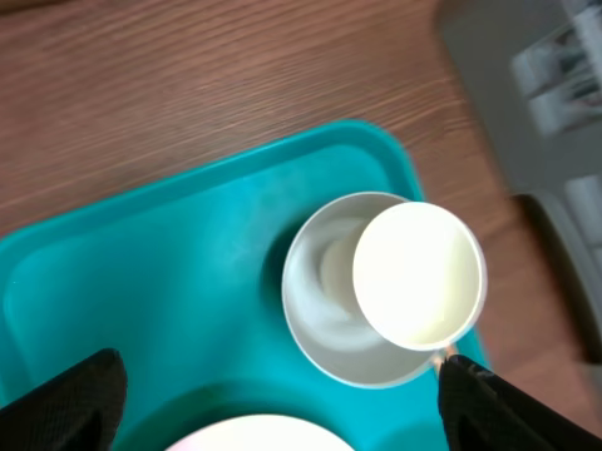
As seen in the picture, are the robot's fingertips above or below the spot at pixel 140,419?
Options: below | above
above
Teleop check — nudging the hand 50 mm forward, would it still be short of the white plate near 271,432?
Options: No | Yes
Yes
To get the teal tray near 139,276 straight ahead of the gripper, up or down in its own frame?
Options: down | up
down
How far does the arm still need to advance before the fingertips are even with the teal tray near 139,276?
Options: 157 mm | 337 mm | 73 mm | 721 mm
157 mm
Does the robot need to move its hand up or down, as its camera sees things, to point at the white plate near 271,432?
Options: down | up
down
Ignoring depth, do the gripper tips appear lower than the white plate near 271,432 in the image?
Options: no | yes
no
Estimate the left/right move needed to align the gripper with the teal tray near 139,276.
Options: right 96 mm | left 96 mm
left 96 mm
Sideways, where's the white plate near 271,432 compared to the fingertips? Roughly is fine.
left 8 mm
